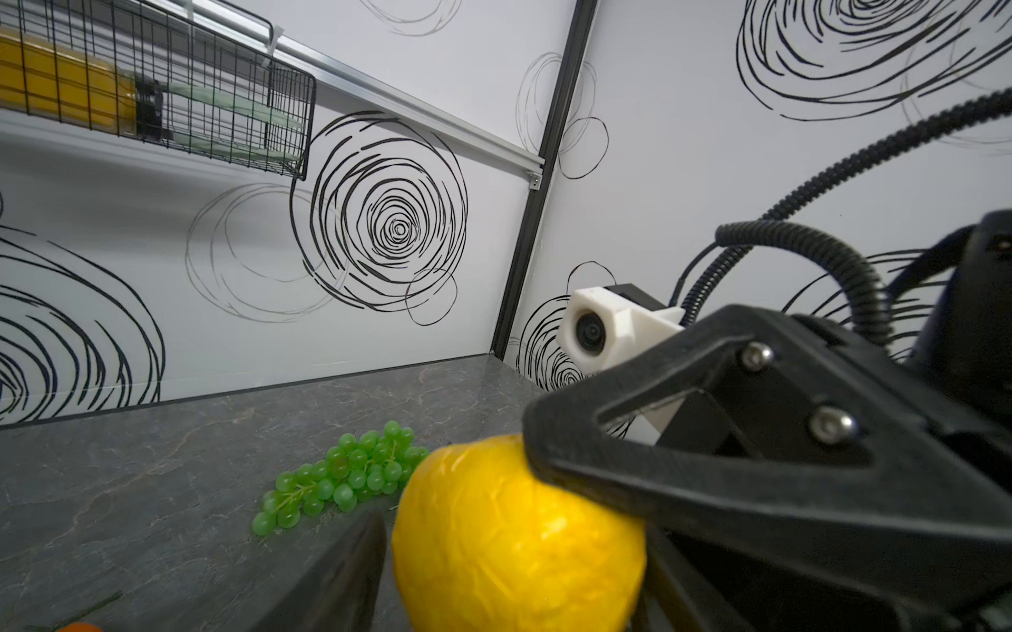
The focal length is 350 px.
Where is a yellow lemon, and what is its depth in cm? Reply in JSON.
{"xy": [514, 556], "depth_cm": 6.1}
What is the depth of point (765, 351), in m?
0.088
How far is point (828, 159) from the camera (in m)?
0.488
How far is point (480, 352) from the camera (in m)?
0.875
